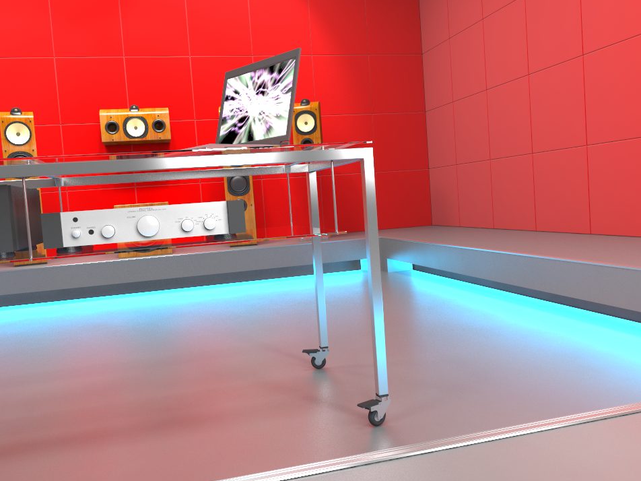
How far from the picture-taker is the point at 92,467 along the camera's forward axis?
1.33m

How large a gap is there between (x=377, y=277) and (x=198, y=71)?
374cm

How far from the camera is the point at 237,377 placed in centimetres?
195

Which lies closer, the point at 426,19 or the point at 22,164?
the point at 22,164

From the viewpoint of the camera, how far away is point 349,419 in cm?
152

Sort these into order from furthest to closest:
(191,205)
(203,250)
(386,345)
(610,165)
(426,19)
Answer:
1. (426,19)
2. (203,250)
3. (610,165)
4. (386,345)
5. (191,205)

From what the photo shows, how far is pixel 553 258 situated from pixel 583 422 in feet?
5.94

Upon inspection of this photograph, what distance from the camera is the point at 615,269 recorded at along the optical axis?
215 cm

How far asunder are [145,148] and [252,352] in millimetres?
2861

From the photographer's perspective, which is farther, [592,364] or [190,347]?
[190,347]

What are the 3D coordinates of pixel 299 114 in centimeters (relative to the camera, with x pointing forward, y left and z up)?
(463, 16, 98)

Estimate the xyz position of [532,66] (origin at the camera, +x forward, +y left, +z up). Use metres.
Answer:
(3.77, -1.33, 1.10)

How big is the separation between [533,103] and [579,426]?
3.37m

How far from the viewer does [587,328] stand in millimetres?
2283

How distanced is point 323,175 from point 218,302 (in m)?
1.92

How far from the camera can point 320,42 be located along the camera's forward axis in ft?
16.3

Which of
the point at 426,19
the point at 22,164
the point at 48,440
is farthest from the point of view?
the point at 426,19

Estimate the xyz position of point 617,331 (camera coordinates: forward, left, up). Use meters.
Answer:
(2.21, -1.09, -0.33)

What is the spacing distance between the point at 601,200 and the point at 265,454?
8.72 ft

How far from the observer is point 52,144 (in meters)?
4.45

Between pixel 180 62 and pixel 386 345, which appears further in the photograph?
pixel 180 62

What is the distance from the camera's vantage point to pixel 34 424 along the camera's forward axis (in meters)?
1.64

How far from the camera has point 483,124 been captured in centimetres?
438
